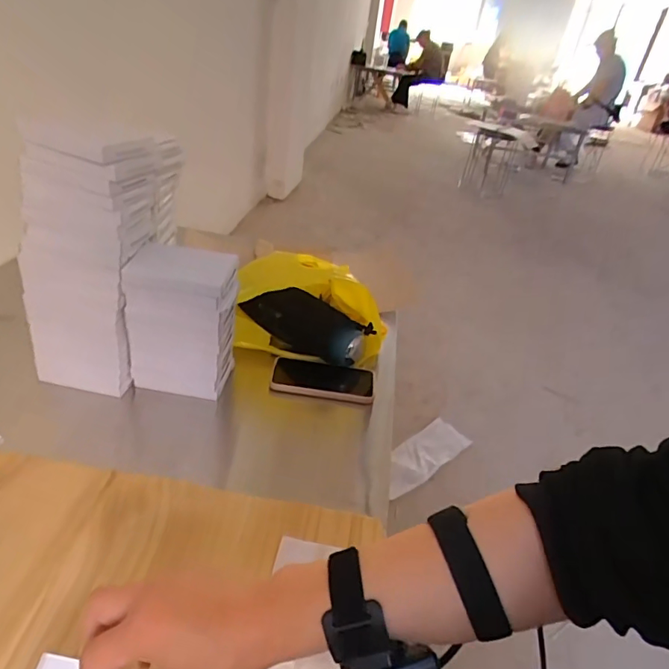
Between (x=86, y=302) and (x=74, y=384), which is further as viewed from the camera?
(x=74, y=384)

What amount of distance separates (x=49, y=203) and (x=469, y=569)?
0.62 m

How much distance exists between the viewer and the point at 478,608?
298 millimetres

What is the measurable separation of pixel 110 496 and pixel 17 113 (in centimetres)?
57.5

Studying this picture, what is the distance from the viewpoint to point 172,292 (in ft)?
2.03

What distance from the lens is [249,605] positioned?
0.973ft

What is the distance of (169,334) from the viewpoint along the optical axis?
65.6cm

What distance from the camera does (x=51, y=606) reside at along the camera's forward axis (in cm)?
40.3

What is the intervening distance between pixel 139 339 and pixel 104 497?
0.777ft

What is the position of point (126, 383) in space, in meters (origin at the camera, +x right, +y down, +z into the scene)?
(-0.303, 0.071, 0.707)

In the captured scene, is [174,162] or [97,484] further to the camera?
[174,162]

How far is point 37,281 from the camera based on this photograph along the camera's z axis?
0.64 meters

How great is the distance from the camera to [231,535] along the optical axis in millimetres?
477

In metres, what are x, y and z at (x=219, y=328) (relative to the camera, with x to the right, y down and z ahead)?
(-0.153, -0.007, 0.647)

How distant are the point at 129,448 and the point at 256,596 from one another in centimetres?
44.7

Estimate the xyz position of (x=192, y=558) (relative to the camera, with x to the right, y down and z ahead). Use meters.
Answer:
(-0.131, 0.207, 0.448)

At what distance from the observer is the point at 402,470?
130.4cm

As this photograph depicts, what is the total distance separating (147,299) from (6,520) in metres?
0.29

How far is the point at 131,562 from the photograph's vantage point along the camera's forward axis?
437mm

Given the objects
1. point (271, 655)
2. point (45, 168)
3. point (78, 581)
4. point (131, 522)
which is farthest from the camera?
point (45, 168)

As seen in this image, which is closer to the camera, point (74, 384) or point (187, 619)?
point (187, 619)

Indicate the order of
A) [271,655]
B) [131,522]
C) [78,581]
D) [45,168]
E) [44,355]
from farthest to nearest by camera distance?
[44,355]
[45,168]
[131,522]
[78,581]
[271,655]

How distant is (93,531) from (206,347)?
270 mm
